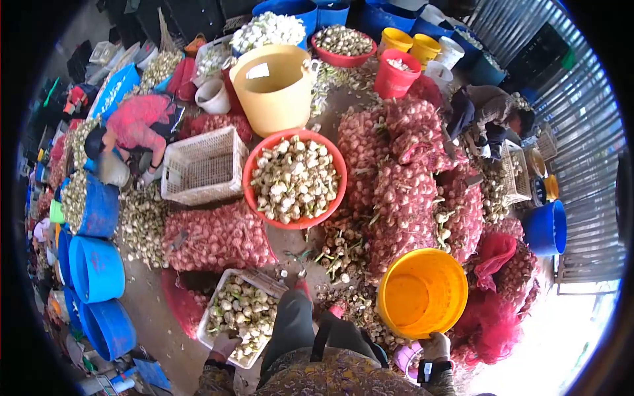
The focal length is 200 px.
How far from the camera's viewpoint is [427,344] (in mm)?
416

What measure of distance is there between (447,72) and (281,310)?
83.64 inches

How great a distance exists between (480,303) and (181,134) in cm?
252.8

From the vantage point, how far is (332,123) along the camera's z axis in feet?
4.362

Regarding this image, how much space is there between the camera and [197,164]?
120.6 centimetres

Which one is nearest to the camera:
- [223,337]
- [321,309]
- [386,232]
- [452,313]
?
[223,337]

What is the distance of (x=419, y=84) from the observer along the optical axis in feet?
4.152

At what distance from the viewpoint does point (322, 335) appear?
1.383 feet

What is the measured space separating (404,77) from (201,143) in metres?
1.401

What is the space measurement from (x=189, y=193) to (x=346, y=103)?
122.9cm

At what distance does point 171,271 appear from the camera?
1.026 meters

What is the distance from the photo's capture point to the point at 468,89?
3.408ft

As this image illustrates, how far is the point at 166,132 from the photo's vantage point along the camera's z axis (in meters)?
1.048

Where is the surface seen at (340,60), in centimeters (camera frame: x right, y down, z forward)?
(13.7, -111.4, 133.2)

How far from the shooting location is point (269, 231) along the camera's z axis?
1.183 metres

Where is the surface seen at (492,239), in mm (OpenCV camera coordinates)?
(1177, 272, 1022)

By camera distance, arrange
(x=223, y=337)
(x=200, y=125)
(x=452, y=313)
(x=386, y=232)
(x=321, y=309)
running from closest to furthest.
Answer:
(x=223, y=337)
(x=452, y=313)
(x=386, y=232)
(x=321, y=309)
(x=200, y=125)

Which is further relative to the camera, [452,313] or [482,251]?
[482,251]

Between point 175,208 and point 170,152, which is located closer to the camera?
point 170,152

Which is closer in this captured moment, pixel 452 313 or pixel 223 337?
pixel 223 337

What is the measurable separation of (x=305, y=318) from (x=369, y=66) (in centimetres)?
185.1

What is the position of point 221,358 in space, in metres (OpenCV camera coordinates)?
(-0.263, 0.411, 0.356)

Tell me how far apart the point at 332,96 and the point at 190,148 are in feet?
3.461
